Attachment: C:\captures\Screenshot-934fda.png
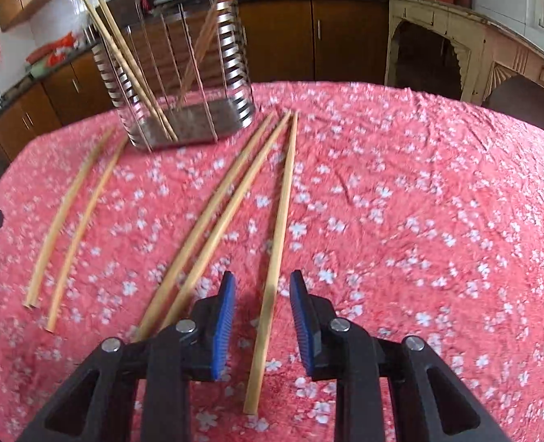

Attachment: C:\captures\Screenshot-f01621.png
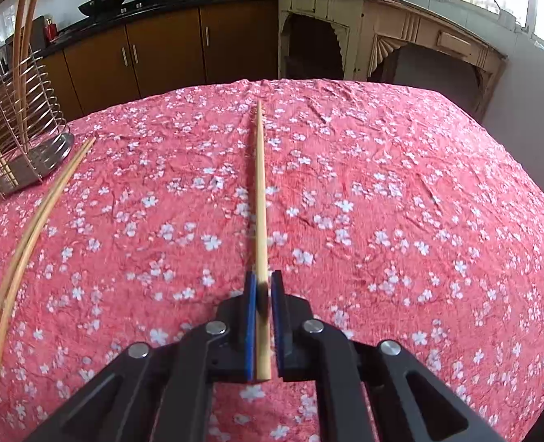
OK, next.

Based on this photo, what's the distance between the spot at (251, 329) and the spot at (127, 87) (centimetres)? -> 139.3
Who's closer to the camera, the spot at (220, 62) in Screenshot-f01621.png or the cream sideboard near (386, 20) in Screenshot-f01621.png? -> cream sideboard near (386, 20) in Screenshot-f01621.png
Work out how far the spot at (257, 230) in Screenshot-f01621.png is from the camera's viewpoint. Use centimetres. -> 14.5
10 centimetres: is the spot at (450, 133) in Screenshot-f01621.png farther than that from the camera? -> yes
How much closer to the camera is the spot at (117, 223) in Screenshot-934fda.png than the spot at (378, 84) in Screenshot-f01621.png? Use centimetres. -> 17.5
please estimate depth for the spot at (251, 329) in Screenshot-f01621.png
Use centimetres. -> 8.1
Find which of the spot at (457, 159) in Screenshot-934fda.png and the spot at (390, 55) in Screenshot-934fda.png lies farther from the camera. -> spot at (390, 55) in Screenshot-934fda.png
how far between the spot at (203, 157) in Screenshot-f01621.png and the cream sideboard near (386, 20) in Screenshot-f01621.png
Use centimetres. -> 60.4
